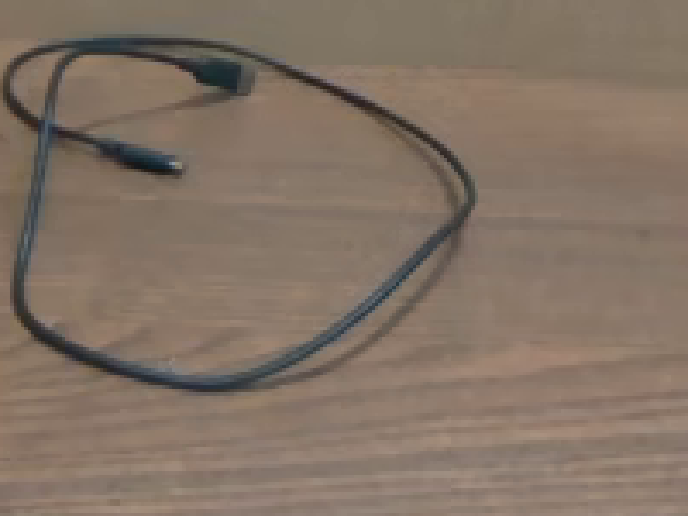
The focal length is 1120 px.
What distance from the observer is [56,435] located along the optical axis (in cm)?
35.1

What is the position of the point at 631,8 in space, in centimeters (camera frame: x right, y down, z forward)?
(15.8, -14.0, 63.3)

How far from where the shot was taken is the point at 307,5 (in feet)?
2.015

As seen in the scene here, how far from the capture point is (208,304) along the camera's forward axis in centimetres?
41.8

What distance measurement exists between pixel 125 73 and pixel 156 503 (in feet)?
1.004

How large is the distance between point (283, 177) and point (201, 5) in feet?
0.506

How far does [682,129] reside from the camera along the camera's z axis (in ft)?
1.961

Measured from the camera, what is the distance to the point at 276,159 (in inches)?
20.51

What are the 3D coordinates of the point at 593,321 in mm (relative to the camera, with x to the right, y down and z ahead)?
(94, 24, 441)

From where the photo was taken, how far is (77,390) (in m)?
0.369

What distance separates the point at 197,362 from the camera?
390 millimetres

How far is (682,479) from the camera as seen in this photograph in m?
0.373

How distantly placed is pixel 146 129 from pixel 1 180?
0.082 meters

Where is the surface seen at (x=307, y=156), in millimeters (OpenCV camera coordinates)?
(-18, -48, 524)

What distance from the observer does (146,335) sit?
0.399 meters
